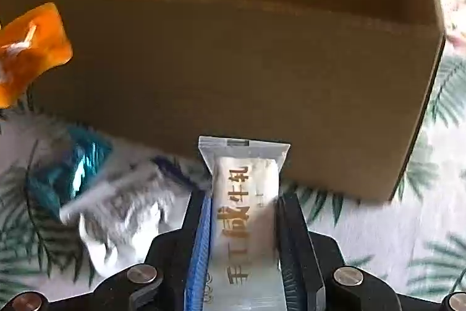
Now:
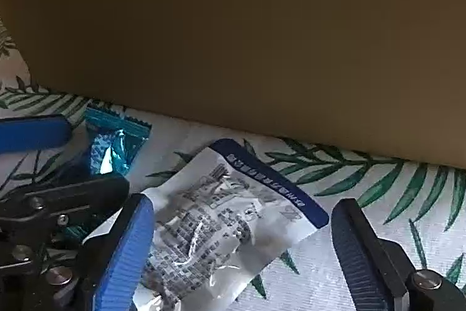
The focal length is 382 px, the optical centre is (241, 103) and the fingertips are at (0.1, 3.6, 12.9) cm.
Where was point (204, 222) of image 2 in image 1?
[136, 204]
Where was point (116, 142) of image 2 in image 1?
[89, 151]
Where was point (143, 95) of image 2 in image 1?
[109, 120]
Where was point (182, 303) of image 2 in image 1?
[116, 249]
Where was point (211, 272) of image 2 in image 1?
[136, 234]
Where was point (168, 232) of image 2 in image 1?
[114, 209]
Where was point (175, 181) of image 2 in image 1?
[123, 179]
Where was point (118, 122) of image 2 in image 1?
[91, 137]
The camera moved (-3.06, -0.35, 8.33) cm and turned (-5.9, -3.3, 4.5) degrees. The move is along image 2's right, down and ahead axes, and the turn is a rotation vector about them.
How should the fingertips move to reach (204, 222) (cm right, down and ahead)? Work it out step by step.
Same point in image 1: (136, 204)
Lens distortion: small
With the camera's turn undone = (136, 204) rotated by (5.9, 3.3, -4.5) degrees = (168, 169)
Disparity in y = 169 - 222 = -53 px
Pixels from centre = 169 - 103 = 66 px
Depth = (focal length * move down - pixels from centre * move ahead) / disparity = (382 * (-0.35) - 66 * 8.33) / (-53) = (-133.7 - 549.78) / (-53) = -683.48 / (-53) = 12.9 cm
Right of the camera ≈ -1.3 cm
Down from the camera ≈ 4.2 cm
Offset = (right, down, depth) - fingertips = (-1.3, 4.2, 12.9) - (0.1, 3.6, 12.9) = (-1.4, 0.6, 0.0) cm
Between the fingers? yes
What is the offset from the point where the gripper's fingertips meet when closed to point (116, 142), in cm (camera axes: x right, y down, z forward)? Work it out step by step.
Same point in image 1: (89, 151)
Lens distortion: too large to triangulate
Depth by eye ≈ 17.2 cm
Right of the camera ≈ -5.9 cm
Down from the camera ≈ 1.8 cm
Offset = (right, down, depth) - fingertips = (-5.9, 1.8, 17.2) - (0.1, 3.6, 12.9) = (-6.0, -1.8, 4.3) cm
Between the fingers? no
